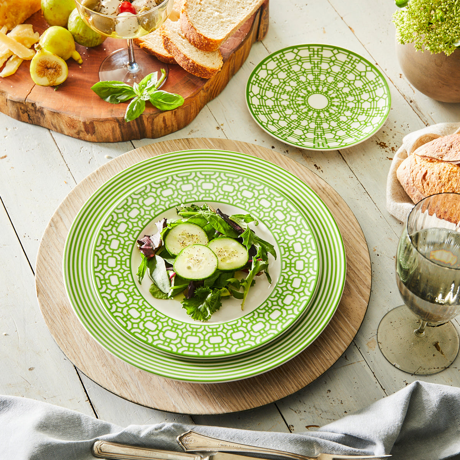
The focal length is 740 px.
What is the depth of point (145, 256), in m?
0.705
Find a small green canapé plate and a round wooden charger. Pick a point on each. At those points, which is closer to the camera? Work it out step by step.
Small green canapé plate: at (317, 97), depth ≈ 88.4 cm
Round wooden charger: at (187, 391), depth ≈ 67.1 cm
Comparison: 67.1 < 88.4
Answer: round wooden charger
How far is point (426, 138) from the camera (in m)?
0.799
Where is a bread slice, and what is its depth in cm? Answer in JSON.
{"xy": [189, 52], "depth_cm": 85.7}
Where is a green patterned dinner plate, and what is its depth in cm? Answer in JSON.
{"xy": [263, 198], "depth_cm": 75.3}
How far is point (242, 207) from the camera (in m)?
0.750
